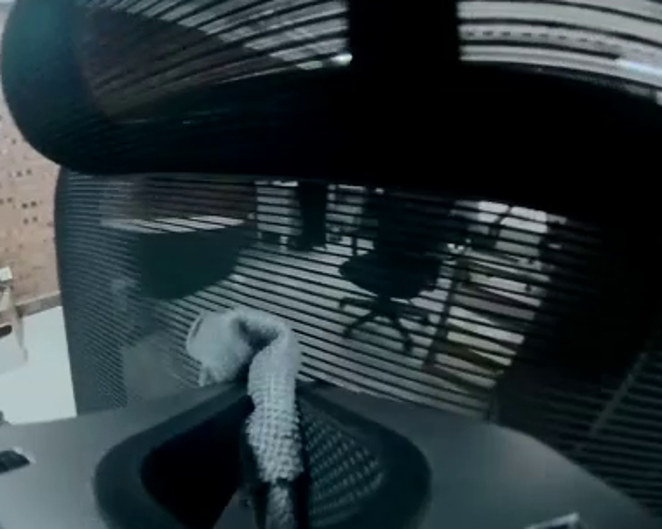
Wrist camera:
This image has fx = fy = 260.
1. Report the depth value at the spot at pixel (x=63, y=213).
13.9cm
2. Tell me the distance between the spot at pixel (x=63, y=213) and the spot at pixel (x=30, y=188).
214.5cm
3. Camera distance of the spot at pixel (x=54, y=354)?
100.2cm
4. Could you tell me how far apart the spot at pixel (x=27, y=329) and the spot at pixel (x=68, y=413) really are?
91.7cm
5. What distance is the spot at pixel (x=30, y=188) from the camera at?
105.8cm
6. Guess how far the spot at pixel (x=27, y=329) is from the lens.
103.4cm
7. Need depth of the spot at pixel (x=68, y=413) from the camera.
76.7cm
8. The spot at pixel (x=75, y=345) to the spot at pixel (x=32, y=303), how far?
223.1cm
